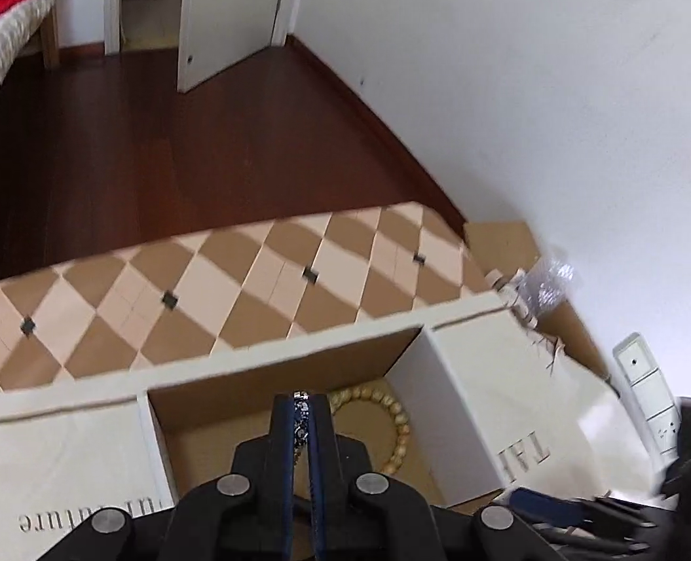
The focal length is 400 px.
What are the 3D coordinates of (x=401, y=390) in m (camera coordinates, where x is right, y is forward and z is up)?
(0.042, 0.289, -0.081)

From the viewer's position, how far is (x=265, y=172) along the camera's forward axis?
1.156m

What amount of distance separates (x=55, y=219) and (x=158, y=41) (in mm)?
1398

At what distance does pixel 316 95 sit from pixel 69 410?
5.338ft

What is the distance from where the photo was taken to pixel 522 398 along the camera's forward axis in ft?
1.102

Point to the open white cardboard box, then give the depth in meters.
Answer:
[458, 419], 0.236 meters

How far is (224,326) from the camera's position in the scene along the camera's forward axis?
0.968 ft

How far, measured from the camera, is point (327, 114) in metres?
1.489

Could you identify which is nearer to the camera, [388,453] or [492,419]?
[388,453]

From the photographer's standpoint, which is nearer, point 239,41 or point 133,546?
point 133,546

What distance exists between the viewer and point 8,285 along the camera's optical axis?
250 millimetres

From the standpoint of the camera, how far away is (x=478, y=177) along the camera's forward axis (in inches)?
41.86

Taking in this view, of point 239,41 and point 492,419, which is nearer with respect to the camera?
point 492,419

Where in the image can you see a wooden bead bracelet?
[393,409]

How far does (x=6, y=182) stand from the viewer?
0.851 metres

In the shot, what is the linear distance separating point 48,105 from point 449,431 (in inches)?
65.71

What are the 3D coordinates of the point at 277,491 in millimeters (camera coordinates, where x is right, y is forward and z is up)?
(-14, 78, -46)

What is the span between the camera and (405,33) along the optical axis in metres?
1.162

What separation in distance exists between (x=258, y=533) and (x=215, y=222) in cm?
98.2
